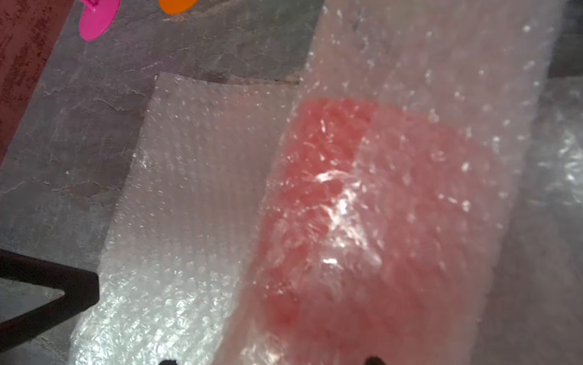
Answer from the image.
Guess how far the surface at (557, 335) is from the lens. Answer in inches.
Approx. 5.5 inches
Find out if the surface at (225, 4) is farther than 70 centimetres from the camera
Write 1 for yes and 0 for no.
0
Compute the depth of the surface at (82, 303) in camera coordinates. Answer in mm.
Approx. 148 millimetres
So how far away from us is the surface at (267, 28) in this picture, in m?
Approx. 0.280 metres
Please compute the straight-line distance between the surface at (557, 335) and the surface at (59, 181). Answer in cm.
Approx. 43.0 centimetres
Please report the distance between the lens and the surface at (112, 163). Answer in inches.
Approx. 12.4 inches
